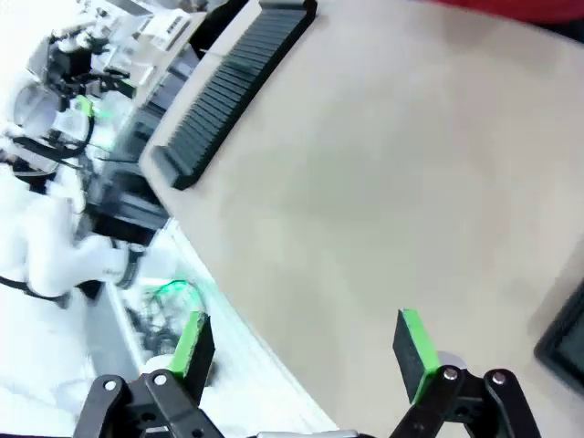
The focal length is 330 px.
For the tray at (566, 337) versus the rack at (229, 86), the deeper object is the rack.
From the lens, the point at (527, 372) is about 237mm away.
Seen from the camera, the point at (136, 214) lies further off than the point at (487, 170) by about 1628mm.
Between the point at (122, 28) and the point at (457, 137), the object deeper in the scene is the point at (122, 28).
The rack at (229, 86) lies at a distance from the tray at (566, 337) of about 699mm.
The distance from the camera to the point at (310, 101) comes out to 514mm.
